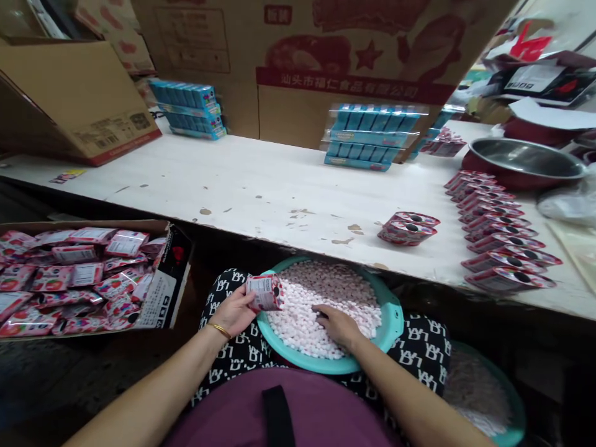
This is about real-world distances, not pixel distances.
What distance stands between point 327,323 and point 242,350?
18.6cm

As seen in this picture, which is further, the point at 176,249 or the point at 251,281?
the point at 176,249

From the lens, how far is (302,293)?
0.492m

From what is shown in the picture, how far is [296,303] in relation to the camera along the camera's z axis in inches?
18.34

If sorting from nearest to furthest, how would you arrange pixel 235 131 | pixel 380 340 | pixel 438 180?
pixel 380 340
pixel 438 180
pixel 235 131

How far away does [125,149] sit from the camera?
0.673 m

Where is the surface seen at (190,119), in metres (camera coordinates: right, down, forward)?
(-0.410, -0.520, 0.725)

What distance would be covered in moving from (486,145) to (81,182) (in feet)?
4.154

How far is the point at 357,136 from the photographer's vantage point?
23.57 inches

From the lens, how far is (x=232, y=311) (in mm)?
345

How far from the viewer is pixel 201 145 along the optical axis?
0.754 m

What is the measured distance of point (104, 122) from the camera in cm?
57.8

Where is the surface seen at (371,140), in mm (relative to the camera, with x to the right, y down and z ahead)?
(214, -327, 599)

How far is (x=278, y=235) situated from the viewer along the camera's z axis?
1.477 ft

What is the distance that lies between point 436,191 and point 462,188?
2.49 inches

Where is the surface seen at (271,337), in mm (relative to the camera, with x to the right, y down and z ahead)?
(-54, 306, 390)

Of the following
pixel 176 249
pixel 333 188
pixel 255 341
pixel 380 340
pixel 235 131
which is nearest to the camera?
pixel 255 341

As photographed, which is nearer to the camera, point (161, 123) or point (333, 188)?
point (333, 188)

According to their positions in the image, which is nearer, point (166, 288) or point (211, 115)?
point (166, 288)

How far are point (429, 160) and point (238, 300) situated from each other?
2.917ft

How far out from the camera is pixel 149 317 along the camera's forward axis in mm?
363

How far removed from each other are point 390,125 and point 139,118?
838 mm

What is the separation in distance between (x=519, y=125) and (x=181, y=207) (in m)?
1.392
